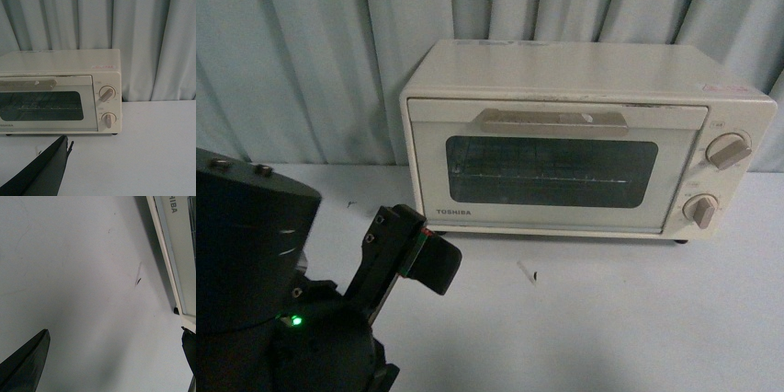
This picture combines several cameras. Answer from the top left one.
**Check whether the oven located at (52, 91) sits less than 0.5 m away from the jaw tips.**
Yes.

